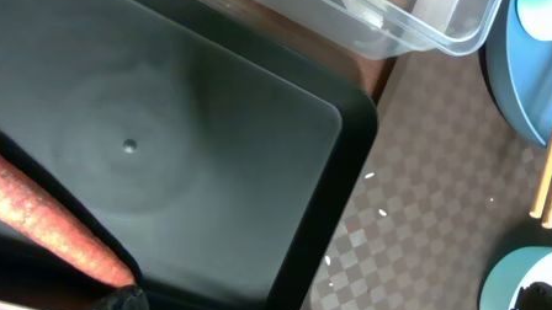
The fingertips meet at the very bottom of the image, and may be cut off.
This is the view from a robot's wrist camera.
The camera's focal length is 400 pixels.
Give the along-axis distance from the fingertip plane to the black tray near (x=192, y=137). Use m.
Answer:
0.172 metres
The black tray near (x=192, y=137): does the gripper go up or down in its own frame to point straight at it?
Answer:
down
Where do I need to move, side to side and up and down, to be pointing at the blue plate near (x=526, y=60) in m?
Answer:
right: 0.170 metres and up: 0.001 metres
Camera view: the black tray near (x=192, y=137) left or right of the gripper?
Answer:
left
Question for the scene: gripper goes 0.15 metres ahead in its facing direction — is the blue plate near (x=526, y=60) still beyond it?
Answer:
yes
